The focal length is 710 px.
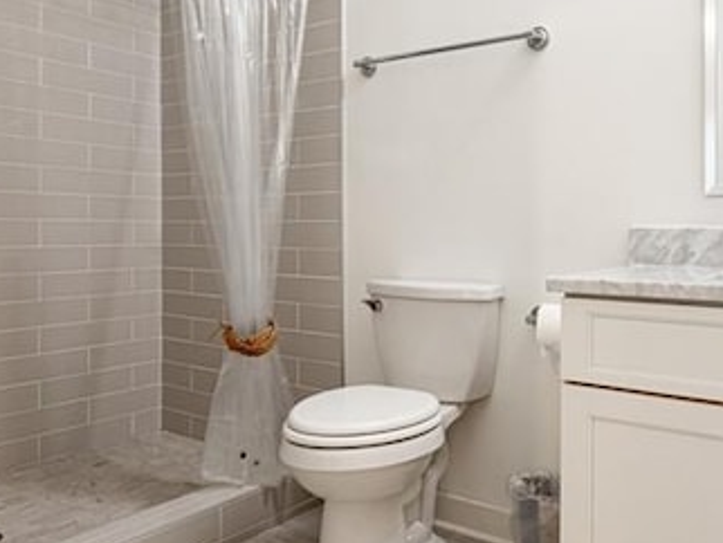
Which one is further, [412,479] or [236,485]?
[236,485]

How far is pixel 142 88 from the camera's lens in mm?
2876

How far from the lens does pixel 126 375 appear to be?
2.87 meters

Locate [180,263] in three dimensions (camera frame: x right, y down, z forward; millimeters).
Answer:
(-739, -36, 2916)

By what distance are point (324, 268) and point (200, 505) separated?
86 centimetres

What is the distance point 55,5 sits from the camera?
257 centimetres

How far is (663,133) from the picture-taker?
178 centimetres

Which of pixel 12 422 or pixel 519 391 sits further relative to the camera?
pixel 12 422

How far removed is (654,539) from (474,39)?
1415 mm

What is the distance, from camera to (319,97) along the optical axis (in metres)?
2.45

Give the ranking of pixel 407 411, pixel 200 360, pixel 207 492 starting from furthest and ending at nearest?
pixel 200 360
pixel 207 492
pixel 407 411

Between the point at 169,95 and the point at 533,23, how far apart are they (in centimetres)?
161

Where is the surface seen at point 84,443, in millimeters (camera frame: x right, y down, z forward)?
(-1045, 643, 2727)

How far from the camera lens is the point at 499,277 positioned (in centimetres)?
208

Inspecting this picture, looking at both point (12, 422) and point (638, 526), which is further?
point (12, 422)

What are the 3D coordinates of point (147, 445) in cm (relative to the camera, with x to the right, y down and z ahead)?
(-83, 67, 281)

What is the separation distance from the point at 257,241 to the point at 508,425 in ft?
2.98

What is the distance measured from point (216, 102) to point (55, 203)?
1.02 meters

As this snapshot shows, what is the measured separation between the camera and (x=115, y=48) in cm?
278

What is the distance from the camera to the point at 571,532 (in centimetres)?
145

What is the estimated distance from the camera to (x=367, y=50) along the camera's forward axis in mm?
2331

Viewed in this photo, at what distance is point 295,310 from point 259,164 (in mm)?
686

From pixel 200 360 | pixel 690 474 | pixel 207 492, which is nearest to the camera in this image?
pixel 690 474
